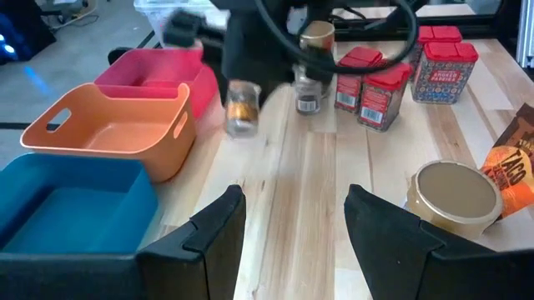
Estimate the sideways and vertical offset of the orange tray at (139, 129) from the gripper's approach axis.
left: 9.1 in and down: 2.5 in
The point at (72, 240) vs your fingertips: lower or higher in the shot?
lower
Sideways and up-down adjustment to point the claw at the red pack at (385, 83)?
right: 5.6 in and up: 0.8 in
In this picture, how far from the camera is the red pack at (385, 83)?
roughly 13.9 in
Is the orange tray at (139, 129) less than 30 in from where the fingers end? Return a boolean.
true
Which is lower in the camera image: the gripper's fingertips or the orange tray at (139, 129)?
the gripper's fingertips
